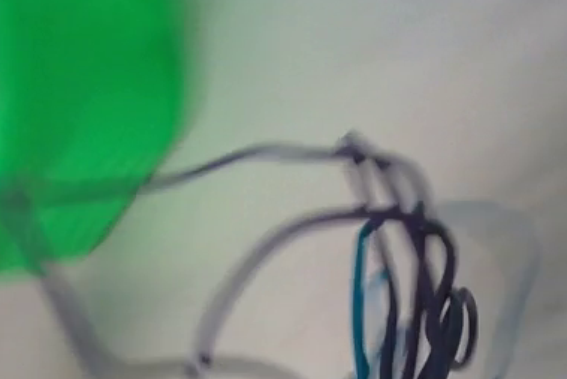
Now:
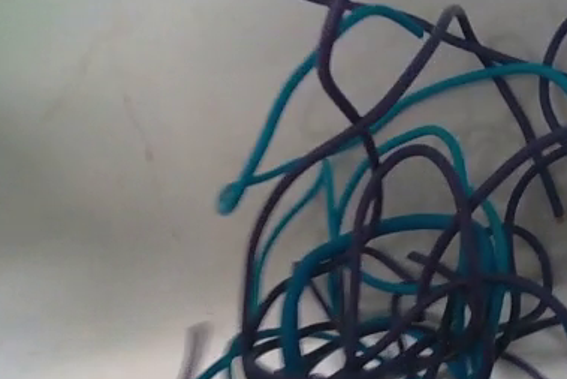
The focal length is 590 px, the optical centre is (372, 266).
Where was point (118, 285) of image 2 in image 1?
out of view
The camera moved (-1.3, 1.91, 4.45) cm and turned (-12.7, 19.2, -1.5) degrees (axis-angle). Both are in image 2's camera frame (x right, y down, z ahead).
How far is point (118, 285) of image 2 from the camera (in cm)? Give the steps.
Match in image 1: out of view, so can't triangulate
Estimated depth: about 18.1 cm
